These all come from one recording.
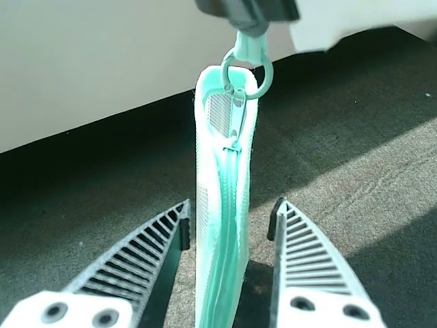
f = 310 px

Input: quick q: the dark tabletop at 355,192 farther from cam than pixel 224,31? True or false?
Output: false
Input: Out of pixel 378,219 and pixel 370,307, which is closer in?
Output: pixel 370,307
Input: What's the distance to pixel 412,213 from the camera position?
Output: 36.6 cm
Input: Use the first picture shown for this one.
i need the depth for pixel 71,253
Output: 33.9 cm
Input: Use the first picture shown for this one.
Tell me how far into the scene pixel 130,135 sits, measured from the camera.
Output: 46.8 cm
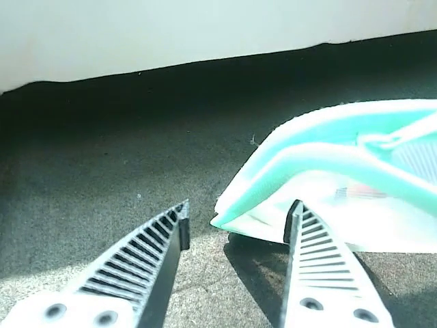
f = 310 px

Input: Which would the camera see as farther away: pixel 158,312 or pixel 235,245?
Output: pixel 235,245
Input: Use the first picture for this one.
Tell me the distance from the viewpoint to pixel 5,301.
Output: 30.4 cm
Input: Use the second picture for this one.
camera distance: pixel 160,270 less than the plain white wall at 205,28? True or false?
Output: true
